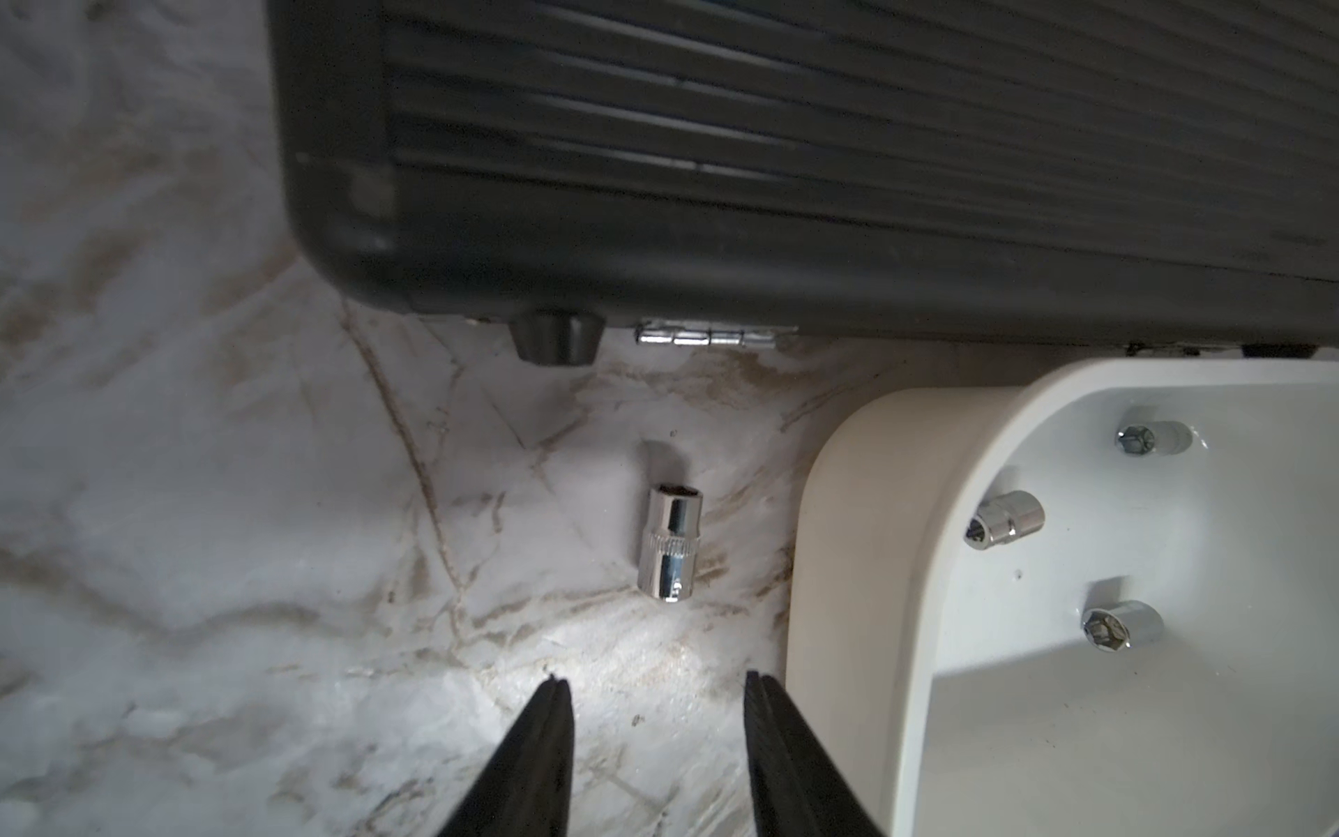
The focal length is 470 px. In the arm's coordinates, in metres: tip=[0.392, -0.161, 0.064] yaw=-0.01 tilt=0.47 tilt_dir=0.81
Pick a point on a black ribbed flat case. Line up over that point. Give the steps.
Black ribbed flat case: at (797, 182)
Spot straight below the gripper: (607, 589)
Offset right in the picture ≈ 0.018 m
Offset up in the picture ≈ 0.090 m
Picture right, in the arm's axes = (cos(yaw), sin(yaw)) = (cos(-0.01), sin(-0.01)) = (1.000, -0.010)
Picture up, in the arm's axes = (-sin(yaw), cos(yaw)) = (0.010, 1.000)
Move = offset right · picture right + offset up · picture up = 0.018 · (1.000, -0.010) + 0.090 · (0.010, 1.000) = (0.019, 0.090) m
Goal = tip + move = (0.392, -0.161) + (0.019, 0.090) = (0.411, -0.071) m
Length of the move = √(0.019² + 0.090²) = 0.092 m
Lined up before the move (within 0.02 m)? 0.092 ≥ 0.02, so no
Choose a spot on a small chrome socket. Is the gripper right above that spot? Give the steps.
Small chrome socket: at (670, 543)
Spot straight below the gripper: (607, 589)
Offset right in the picture ≈ 0.015 m
Offset up in the picture ≈ 0.017 m
Picture right, in the arm's axes = (cos(yaw), sin(yaw)) = (cos(-0.01), sin(-0.01)) = (1.000, -0.010)
Picture up, in the arm's axes = (-sin(yaw), cos(yaw)) = (0.010, 1.000)
Move = offset right · picture right + offset up · picture up = 0.015 · (1.000, -0.010) + 0.017 · (0.010, 1.000) = (0.015, 0.017) m
Goal = tip + move = (0.392, -0.161) + (0.015, 0.017) = (0.407, -0.144) m
Length of the move = √(0.015² + 0.017²) = 0.023 m
Lined up (within 0.02 m)? 0.023 ≥ 0.02, so no
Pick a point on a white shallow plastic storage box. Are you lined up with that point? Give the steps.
White shallow plastic storage box: at (856, 543)
Spot straight below the gripper: (607, 589)
Offset right in the picture ≈ 0.055 m
Offset up in the picture ≈ 0.022 m
Picture right, in the arm's axes = (cos(yaw), sin(yaw)) = (cos(-0.01), sin(-0.01)) = (1.000, -0.010)
Picture up, in the arm's axes = (-sin(yaw), cos(yaw)) = (0.010, 1.000)
Move = offset right · picture right + offset up · picture up = 0.055 · (1.000, -0.010) + 0.022 · (0.010, 1.000) = (0.055, 0.021) m
Goal = tip + move = (0.392, -0.161) + (0.055, 0.021) = (0.447, -0.140) m
Length of the move = √(0.055² + 0.021²) = 0.059 m
Lined up (within 0.02 m)? 0.059 ≥ 0.02, so no
